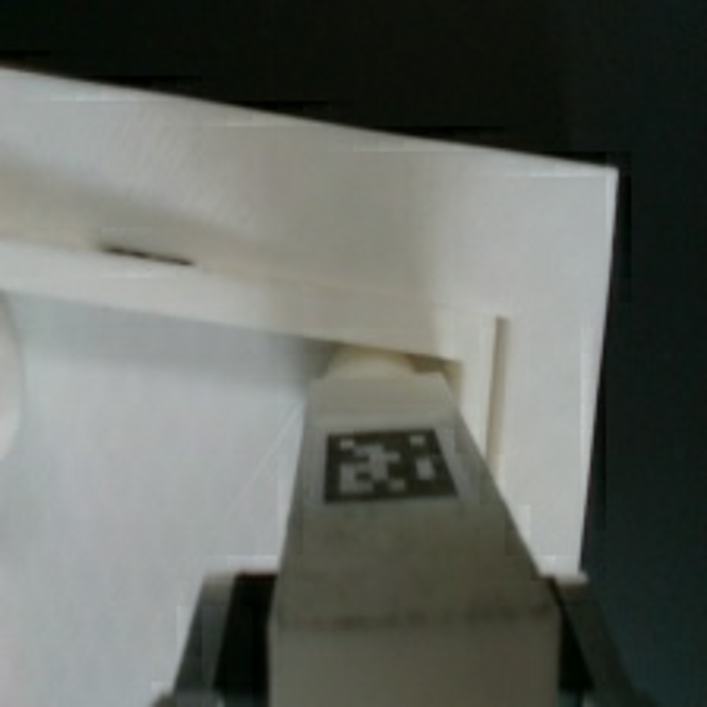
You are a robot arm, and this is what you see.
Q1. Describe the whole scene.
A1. A pale gripper part carrying a black-and-white coded marker extends up from the bottom of the view. Its tip is near the inner corner of a white object with a raised border, and part of a rounded white shape shows at the left edge. The area beyond the white object is very dark.

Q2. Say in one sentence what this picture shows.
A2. A blurry close-up shows a pale gripper with a black-and-white square marker reaching into the corner of a white, raised-edge surface against a dark background.

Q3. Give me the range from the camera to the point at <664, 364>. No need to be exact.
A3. 14 cm from the camera.

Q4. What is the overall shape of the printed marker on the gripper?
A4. Square

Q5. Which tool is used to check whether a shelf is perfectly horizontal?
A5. A spirit level

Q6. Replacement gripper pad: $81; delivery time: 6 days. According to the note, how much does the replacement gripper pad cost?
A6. $81

